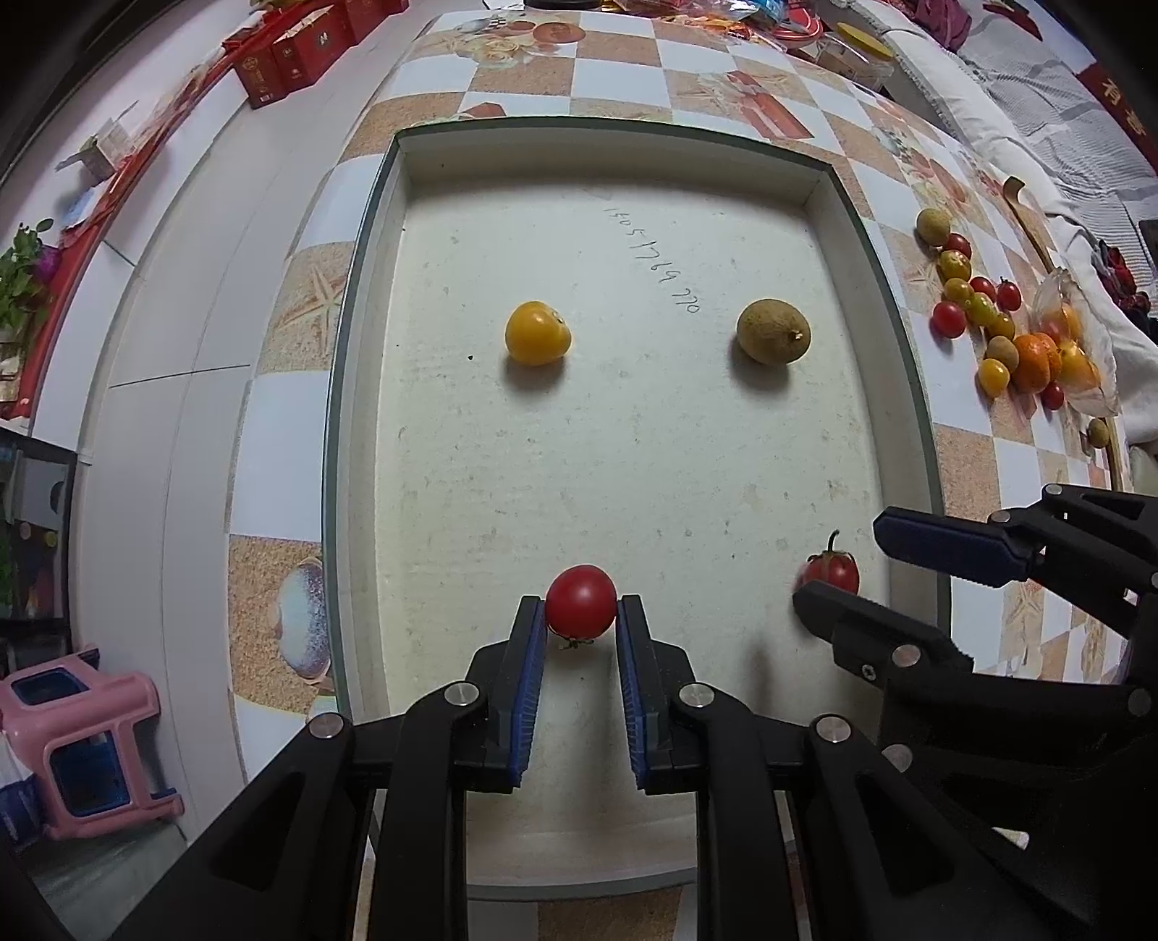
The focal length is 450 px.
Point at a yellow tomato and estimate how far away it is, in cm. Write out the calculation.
Location: (536, 331)
Edges: (507, 347), (562, 320)
Span in the image = √((562 - 507)² + (347 - 320)²) = 61 px
Physical span ≈ 2.0 cm
Depth = focal length · physical span / span in the image = 450 · 2.0 / 61 = 14.8 cm
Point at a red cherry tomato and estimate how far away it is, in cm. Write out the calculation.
Location: (580, 599)
Edges: (581, 564), (581, 640)
Span in the image = 640 - 564 = 76 px
Physical span ≈ 2.1 cm
Depth = focal length · physical span / span in the image = 450 · 2.1 / 76 = 12.4 cm
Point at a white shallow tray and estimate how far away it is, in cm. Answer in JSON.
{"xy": [661, 459], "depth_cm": 15.6}
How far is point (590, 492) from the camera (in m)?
0.152
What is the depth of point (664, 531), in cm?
15.2
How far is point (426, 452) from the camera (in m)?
0.151
